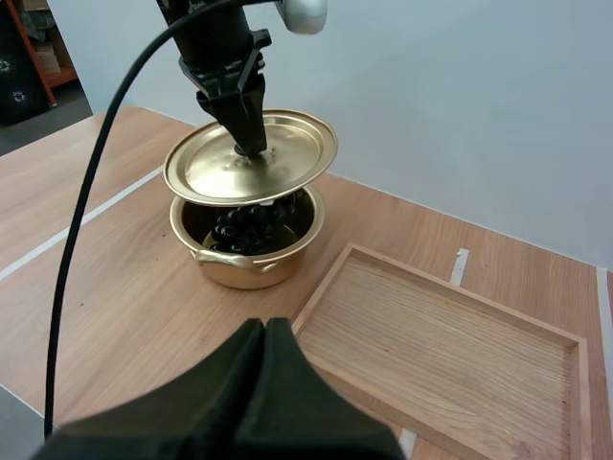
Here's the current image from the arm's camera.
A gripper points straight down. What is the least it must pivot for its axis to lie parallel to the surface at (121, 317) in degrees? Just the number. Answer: 90
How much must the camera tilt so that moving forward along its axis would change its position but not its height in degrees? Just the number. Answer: 43
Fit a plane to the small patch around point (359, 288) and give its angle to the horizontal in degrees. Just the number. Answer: 1
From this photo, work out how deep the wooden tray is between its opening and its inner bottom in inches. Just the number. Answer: 0.6
